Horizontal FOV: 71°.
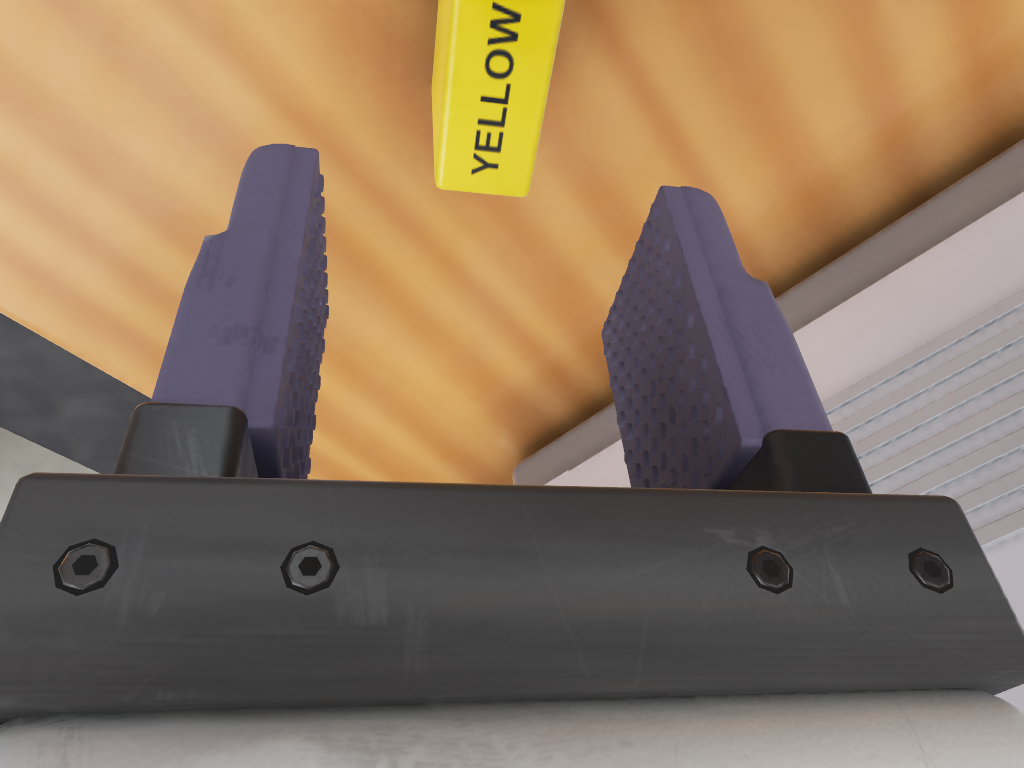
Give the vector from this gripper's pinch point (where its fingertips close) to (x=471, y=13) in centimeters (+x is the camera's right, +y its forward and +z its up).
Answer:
(-0.3, 2.0, 5.4)

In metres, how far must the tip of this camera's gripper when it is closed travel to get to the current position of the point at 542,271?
0.147

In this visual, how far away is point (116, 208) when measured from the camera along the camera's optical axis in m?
0.240

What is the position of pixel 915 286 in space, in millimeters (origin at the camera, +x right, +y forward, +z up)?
(134, 236, 32)

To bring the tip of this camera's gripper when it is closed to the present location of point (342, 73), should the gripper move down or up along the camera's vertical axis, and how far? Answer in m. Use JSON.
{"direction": "up", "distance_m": 0.071}

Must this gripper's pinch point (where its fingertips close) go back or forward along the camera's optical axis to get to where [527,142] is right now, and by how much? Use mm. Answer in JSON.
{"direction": "forward", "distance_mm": 40}

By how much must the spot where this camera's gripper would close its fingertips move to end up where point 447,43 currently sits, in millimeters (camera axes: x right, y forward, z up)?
(-8, 25, 50)

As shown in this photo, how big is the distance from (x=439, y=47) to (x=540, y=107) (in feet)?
0.134

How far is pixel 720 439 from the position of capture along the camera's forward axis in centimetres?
9.3

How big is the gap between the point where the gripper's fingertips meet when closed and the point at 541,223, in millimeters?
136

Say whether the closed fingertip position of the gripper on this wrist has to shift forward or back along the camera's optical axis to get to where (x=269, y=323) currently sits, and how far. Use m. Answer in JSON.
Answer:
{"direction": "back", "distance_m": 0.043}

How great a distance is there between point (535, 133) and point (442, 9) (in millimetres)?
44

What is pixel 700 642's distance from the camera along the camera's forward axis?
6.3cm

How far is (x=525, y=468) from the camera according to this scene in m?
0.328

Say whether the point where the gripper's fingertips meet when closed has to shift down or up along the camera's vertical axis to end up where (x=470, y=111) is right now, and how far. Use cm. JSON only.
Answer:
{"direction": "up", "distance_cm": 3.9}

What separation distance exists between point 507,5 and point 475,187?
4.2 centimetres

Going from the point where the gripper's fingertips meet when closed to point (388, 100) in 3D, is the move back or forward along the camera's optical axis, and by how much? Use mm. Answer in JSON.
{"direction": "forward", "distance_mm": 96}

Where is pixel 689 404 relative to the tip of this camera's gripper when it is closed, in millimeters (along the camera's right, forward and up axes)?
(31, -25, -27)

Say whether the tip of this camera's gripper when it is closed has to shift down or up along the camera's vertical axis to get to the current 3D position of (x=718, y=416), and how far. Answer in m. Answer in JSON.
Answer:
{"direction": "down", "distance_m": 0.028}

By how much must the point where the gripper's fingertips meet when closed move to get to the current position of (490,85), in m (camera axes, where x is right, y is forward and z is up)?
(0.001, 0.031, 0.043)
